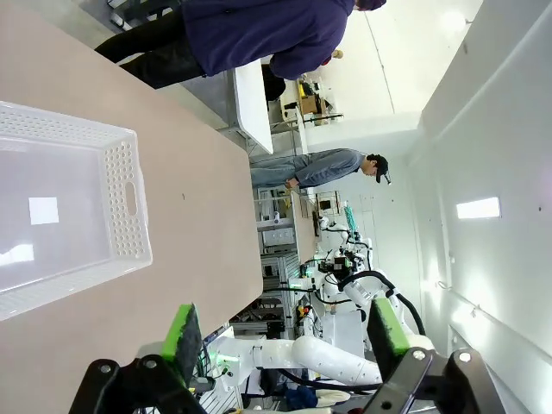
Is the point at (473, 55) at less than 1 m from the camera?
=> no
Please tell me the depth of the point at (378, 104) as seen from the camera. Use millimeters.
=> I'd say 4090 mm.
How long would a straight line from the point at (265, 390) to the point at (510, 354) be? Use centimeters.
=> Best guess: 213.2 cm.
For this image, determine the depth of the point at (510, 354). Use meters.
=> It's about 1.918 m away.
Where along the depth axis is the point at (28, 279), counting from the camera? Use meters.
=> It's roughly 0.296 m from the lens.
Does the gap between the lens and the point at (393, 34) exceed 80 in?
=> yes
